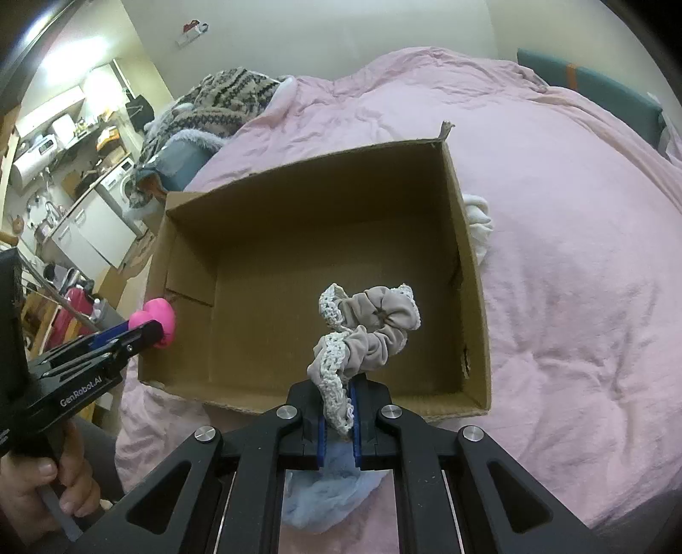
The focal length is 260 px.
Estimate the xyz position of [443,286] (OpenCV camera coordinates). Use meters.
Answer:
(0.096, -0.009, 0.229)

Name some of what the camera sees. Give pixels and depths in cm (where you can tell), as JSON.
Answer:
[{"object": "beige lace-edged scrunchie", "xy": [367, 337]}, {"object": "pink duvet", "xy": [554, 256], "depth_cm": 22.6}]

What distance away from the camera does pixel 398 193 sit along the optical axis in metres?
0.220

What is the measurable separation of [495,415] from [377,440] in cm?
15.2

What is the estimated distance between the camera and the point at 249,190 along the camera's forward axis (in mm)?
214

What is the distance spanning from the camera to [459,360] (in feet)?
0.617

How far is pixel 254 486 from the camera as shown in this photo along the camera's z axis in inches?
1.91

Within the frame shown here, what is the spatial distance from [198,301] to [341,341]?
9.77 inches

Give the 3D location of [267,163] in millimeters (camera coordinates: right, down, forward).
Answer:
(-171, -318, 557)

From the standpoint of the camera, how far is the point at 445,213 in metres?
0.200

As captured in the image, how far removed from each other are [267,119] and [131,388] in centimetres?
85.0

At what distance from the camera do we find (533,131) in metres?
0.412

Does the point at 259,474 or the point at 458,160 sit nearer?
the point at 259,474

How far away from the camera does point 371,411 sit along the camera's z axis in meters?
0.085

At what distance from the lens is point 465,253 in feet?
0.473

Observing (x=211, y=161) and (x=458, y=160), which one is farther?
(x=211, y=161)

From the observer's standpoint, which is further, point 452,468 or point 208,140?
point 208,140

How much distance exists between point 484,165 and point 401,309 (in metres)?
0.407
